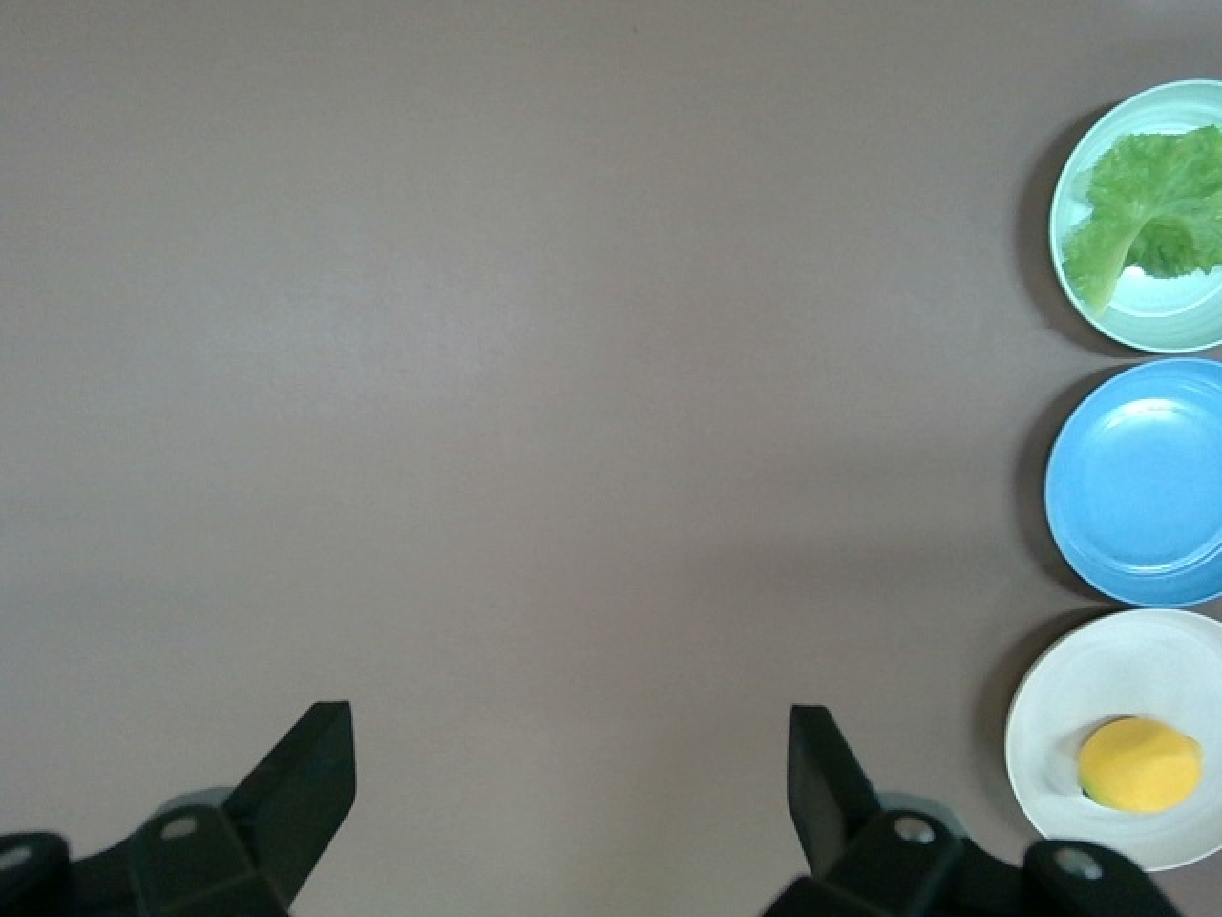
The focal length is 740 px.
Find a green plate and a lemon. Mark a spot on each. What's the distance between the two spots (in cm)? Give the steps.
Green plate: at (1169, 329), depth ~ 56.8 cm
Lemon: at (1138, 765), depth ~ 57.5 cm
Gap in the image plane ~ 34.1 cm
Depth gap = 57.5 - 56.8 = 0.7 cm
Distance = sqrt(gap in the image plane**2 + depth gap**2) = sqrt(34.1**2 + 0.7**2) = 34.1 cm
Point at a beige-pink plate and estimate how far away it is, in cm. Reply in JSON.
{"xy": [1066, 688], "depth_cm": 60.8}
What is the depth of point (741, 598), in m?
0.614
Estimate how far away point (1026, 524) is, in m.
0.604
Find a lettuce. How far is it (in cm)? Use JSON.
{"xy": [1148, 211], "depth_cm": 55.1}
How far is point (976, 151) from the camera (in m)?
0.571
